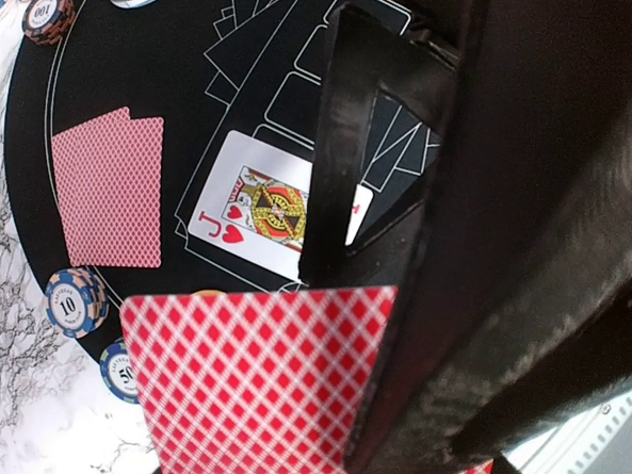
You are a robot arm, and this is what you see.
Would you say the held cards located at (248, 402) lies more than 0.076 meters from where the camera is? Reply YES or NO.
NO.
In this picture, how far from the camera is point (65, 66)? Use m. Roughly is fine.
0.19
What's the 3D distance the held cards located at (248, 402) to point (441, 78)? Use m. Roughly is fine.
0.09
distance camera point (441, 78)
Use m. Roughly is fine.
0.08
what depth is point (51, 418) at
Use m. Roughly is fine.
0.21
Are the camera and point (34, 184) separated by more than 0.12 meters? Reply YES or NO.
YES.
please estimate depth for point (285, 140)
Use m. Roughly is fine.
0.19
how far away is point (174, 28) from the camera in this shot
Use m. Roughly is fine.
0.19
